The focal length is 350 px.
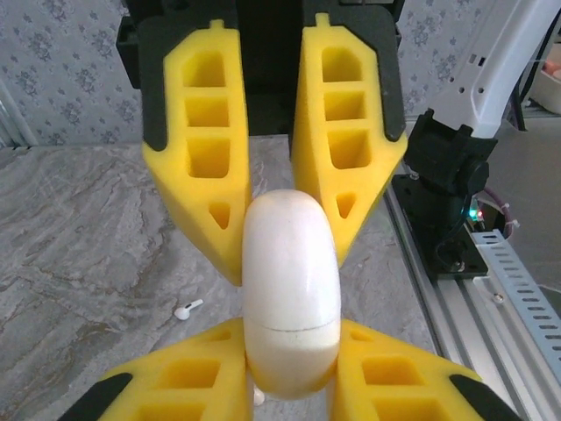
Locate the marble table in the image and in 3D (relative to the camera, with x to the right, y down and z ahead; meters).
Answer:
[79, 246], at (-0.277, 0.047, 0.460)

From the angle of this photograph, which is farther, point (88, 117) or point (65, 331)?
point (88, 117)

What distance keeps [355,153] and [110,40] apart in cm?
68.4

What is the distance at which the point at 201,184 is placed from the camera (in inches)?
3.23

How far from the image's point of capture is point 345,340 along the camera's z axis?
7.4cm

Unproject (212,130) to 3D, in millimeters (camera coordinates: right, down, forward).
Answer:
(-18, -20, 85)

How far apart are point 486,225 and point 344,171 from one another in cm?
46.5

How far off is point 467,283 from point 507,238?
4.18 inches

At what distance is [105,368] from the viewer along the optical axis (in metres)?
0.33

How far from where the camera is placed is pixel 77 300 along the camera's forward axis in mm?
394

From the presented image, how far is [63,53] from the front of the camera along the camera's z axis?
63.1 centimetres

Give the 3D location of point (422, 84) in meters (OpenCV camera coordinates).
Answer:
(0.271, -0.247, 0.669)

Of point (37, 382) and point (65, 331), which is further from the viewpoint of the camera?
point (65, 331)

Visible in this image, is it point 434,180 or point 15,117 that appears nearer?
point 434,180

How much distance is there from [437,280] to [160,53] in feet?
1.30

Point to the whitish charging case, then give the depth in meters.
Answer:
(290,289), 0.063 meters

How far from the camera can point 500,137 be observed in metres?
0.64

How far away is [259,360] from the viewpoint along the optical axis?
0.215 ft

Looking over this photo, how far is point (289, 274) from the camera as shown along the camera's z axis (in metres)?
0.06
